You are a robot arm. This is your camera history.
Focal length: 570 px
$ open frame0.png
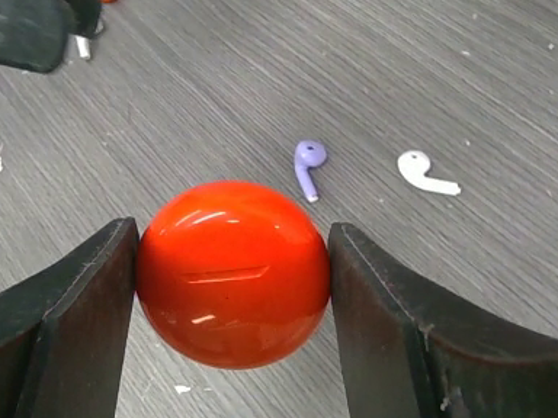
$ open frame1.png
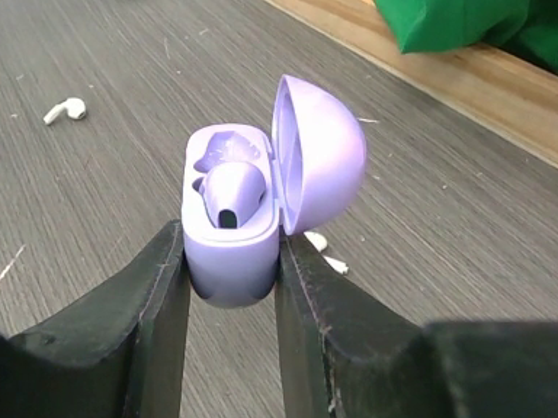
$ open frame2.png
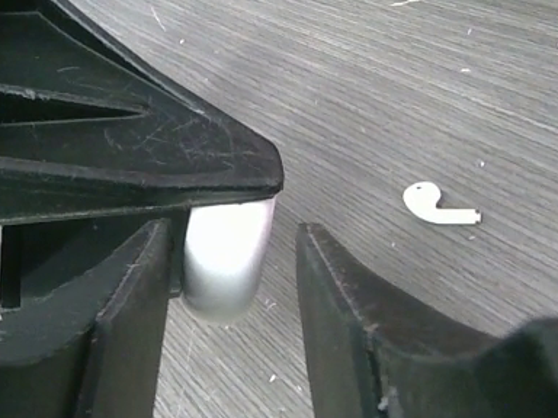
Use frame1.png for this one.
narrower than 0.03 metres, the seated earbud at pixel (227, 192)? yes
